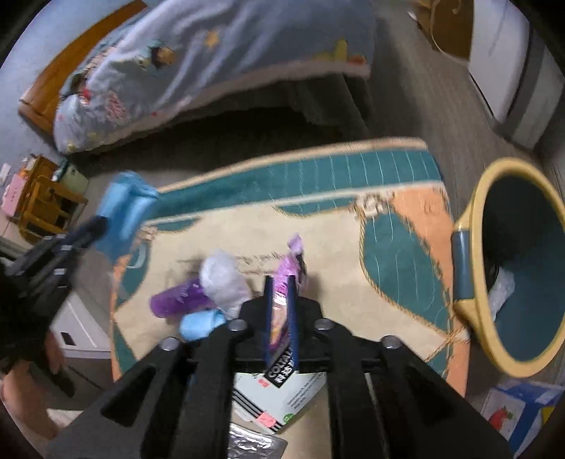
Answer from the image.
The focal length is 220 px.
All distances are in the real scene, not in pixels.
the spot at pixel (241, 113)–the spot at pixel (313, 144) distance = 33 cm.
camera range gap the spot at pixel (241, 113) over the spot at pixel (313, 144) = 14 cm.
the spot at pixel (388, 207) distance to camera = 21 cm.
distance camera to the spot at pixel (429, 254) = 18 cm.
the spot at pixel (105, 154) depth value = 108 cm.
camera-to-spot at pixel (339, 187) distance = 23 cm.
